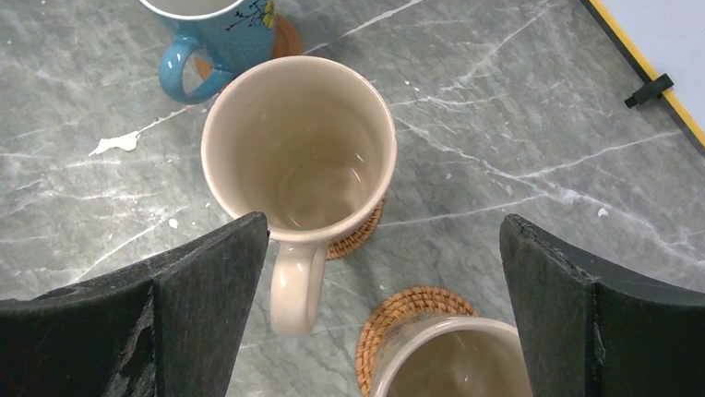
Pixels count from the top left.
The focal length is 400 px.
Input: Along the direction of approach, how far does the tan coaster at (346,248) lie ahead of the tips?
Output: 7.9 cm
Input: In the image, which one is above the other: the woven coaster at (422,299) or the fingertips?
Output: the fingertips
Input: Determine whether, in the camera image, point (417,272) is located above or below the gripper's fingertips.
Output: below
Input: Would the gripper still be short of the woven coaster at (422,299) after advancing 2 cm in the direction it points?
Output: yes
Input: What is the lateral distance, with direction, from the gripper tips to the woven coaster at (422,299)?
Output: 2.4 cm to the right
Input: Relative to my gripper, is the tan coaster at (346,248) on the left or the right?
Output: left
